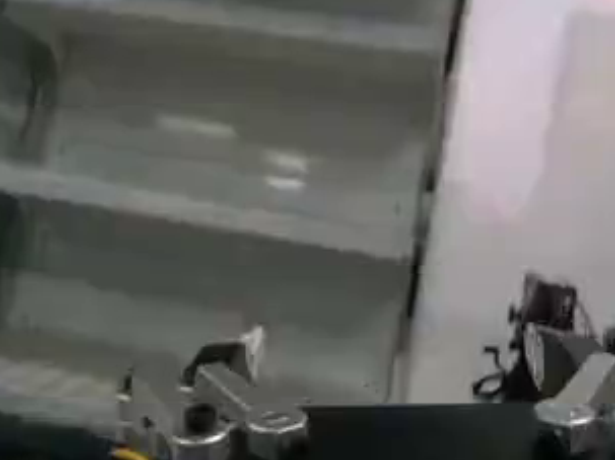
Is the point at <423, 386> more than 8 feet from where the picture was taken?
no

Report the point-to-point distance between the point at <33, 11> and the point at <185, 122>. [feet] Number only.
1.2

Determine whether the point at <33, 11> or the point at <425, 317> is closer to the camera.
point at <33, 11>

